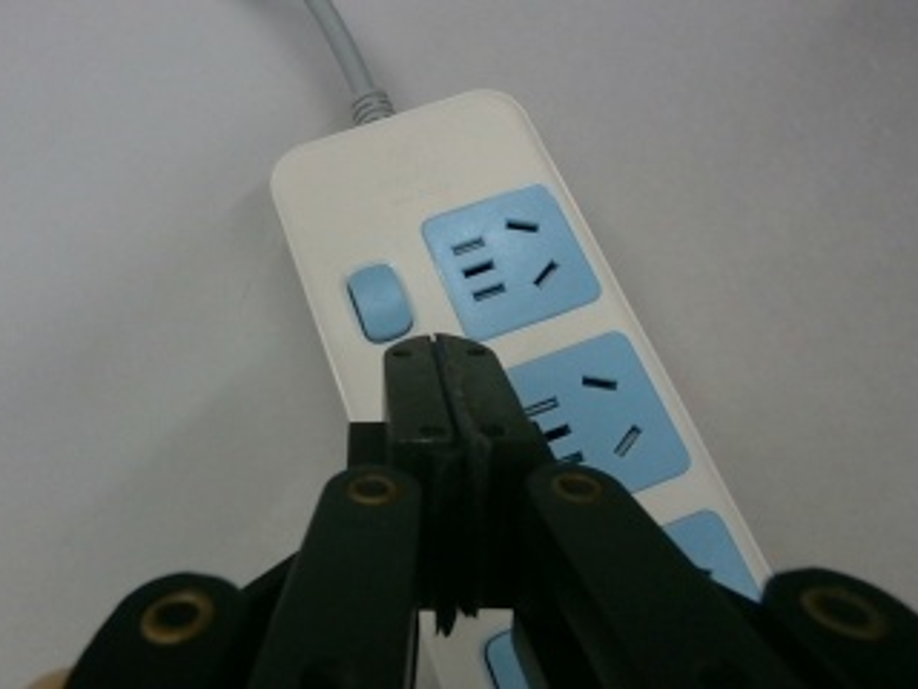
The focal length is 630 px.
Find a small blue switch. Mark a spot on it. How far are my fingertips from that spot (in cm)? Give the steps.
Where the fingertips would meet: pixel (437, 386), depth: about 11.4 cm
Small blue switch: pixel (374, 282), depth: about 14.9 cm
Forward = object depth - fingertip depth = 14.9 - 11.4 = 3.5 cm
Right of the fingertips: about -1.2 cm
Down from the fingertips: about -2.2 cm
Total distance = sqrt(forward^2 + right^2 + down^2) = sqrt(3.5^2 + (-1.2)^2 + (-2.2)^2) = 4.3 cm
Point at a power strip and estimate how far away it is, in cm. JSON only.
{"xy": [440, 239], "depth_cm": 15.3}
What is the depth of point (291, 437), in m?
0.17
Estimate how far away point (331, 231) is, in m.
0.16
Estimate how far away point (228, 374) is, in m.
0.17
